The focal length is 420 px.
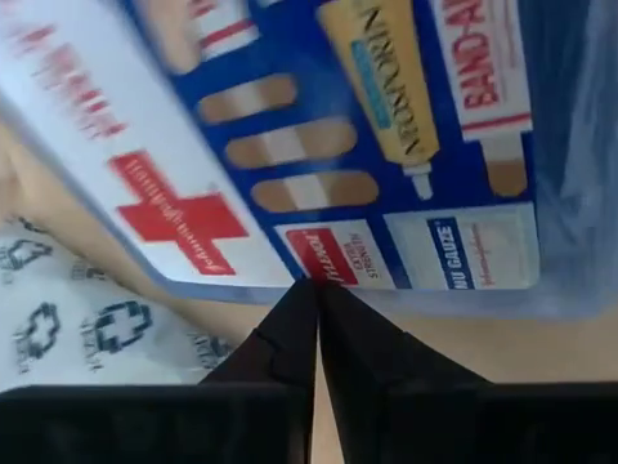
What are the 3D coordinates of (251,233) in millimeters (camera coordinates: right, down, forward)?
(-16, 1, 118)

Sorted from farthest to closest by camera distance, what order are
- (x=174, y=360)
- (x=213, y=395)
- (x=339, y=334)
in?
(x=174, y=360)
(x=339, y=334)
(x=213, y=395)

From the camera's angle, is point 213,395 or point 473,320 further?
point 473,320

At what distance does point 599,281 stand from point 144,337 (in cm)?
14.1

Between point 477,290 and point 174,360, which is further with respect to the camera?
point 174,360

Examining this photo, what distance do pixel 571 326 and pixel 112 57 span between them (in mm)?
126

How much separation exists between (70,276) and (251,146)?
12.3 cm

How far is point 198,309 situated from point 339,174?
9.2 cm

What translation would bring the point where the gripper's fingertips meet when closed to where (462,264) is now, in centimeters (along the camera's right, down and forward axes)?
(3.2, -1.1, -0.4)

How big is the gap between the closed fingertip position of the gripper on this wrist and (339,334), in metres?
0.03

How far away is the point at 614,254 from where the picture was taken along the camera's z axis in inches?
3.73

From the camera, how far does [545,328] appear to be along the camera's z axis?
4.11 inches

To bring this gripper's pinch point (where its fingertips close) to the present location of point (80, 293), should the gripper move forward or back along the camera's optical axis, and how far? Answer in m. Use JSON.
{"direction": "forward", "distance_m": 0.059}

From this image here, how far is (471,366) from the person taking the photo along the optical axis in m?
0.11

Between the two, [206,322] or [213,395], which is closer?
[213,395]

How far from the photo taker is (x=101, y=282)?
17.1cm

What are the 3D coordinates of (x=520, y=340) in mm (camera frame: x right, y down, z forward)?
(53, 27, 107)

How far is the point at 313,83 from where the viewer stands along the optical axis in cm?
8.5

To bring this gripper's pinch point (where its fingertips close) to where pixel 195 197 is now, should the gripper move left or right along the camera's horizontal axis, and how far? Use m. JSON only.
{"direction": "left", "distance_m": 0.038}

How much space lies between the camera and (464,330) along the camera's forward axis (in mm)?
114

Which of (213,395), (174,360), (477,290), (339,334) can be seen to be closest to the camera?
(213,395)

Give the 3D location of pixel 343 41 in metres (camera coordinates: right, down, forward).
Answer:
(0.006, -0.035, 0.078)

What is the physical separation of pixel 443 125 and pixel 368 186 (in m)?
0.02

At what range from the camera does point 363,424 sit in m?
0.07

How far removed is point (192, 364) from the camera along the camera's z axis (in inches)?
5.73

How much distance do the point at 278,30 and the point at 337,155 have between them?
0.093 ft

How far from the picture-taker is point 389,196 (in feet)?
0.32
